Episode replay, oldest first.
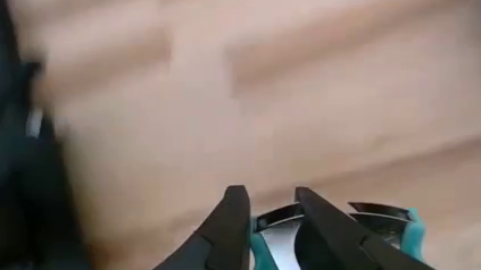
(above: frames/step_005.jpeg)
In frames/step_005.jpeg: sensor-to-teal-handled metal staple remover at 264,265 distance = 94 millimeters
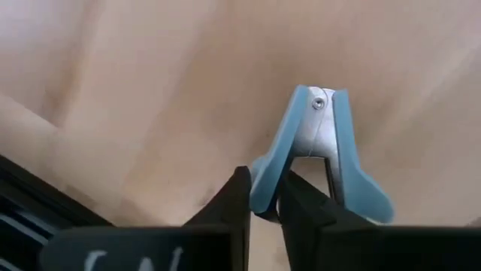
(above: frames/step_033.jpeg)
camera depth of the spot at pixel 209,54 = 107 millimeters
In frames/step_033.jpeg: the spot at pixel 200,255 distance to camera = 36 millimeters
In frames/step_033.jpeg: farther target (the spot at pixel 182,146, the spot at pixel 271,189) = The spot at pixel 182,146
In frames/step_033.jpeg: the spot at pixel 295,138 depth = 92 millimeters
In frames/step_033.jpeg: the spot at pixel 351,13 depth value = 91 millimeters
